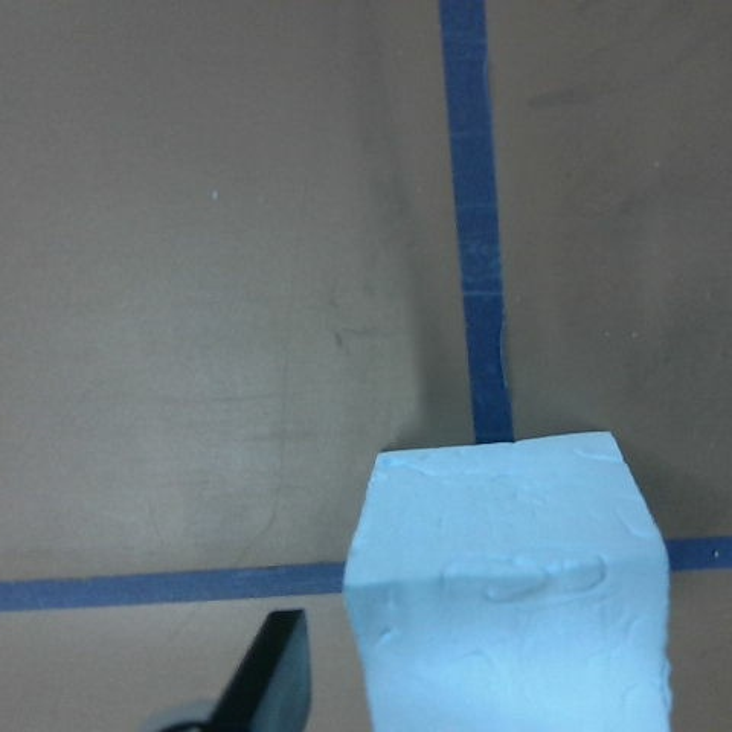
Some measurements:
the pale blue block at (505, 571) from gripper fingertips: 0.041 meters
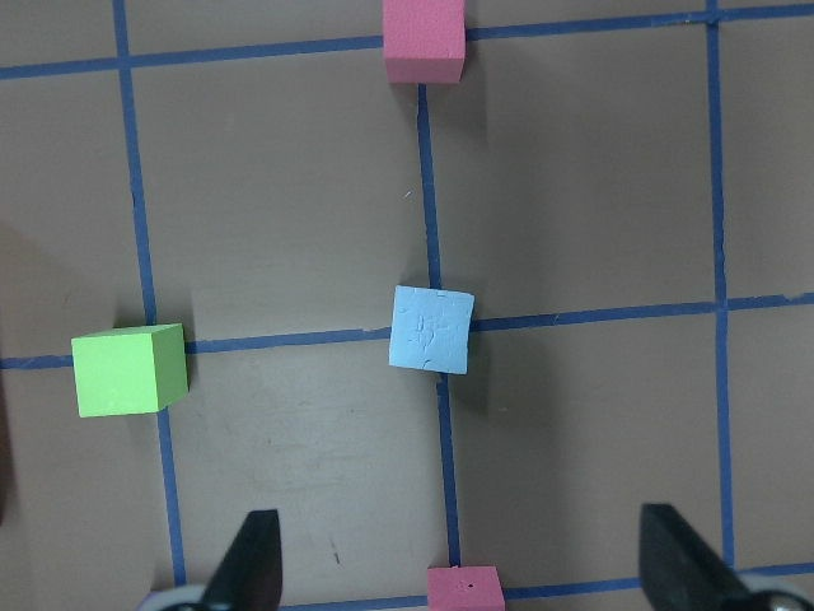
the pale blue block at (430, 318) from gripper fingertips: 0.299 meters
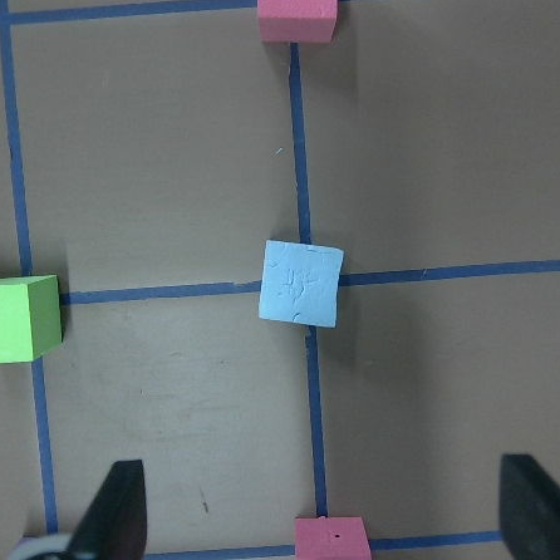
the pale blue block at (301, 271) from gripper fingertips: 0.302 meters
